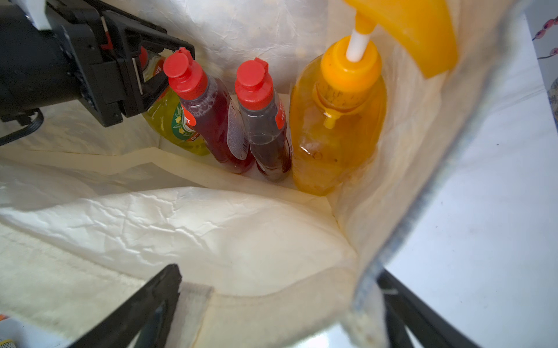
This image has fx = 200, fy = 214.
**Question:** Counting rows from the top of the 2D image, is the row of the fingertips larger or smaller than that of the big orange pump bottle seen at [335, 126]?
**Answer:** The row number is larger for the fingertips.

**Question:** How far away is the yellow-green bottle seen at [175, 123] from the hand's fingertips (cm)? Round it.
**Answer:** It measures 23 centimetres.

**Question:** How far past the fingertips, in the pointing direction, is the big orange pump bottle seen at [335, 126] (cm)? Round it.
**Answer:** 8 centimetres in the pointing direction.

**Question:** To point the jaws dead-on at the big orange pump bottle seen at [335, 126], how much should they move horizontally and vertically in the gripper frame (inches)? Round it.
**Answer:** Move 2 inches to the right and 2 inches up.

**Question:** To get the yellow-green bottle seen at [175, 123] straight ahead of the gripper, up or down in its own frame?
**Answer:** In the gripper frame, pointing straight at the yellow-green bottle seen at [175, 123] requires the gripper to move up.

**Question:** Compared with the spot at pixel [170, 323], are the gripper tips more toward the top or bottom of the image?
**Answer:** The gripper tips are closer to the top edge than the spot at pixel [170, 323].

